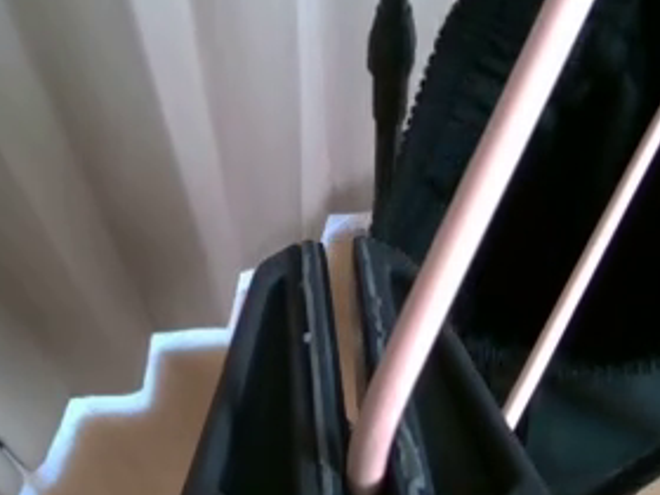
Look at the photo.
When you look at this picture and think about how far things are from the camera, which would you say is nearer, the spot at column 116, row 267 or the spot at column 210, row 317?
The spot at column 116, row 267
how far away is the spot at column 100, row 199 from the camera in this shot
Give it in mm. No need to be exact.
Approximately 951 millimeters
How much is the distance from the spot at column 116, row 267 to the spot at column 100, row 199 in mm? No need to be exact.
Approximately 137 millimeters
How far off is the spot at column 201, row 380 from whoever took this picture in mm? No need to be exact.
Approximately 1282 millimeters
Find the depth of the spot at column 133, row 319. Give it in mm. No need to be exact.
Approximately 1162 millimeters
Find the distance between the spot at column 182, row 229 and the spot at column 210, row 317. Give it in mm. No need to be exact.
Approximately 246 millimeters
